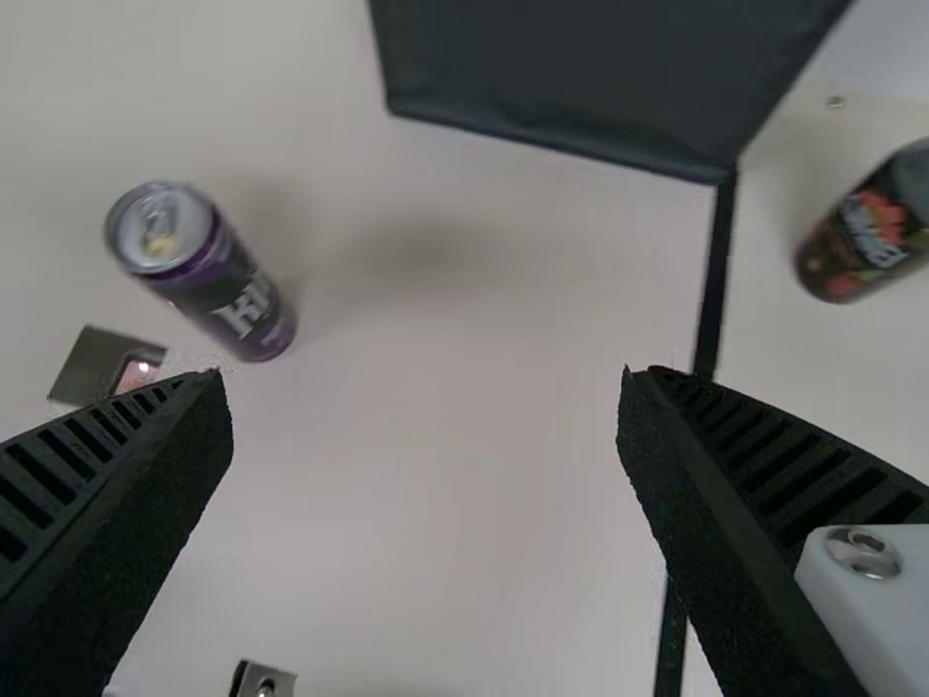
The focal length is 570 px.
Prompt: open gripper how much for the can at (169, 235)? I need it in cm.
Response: 5.2 cm, roughly.

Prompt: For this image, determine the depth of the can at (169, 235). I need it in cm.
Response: Estimated at 28.2 cm.

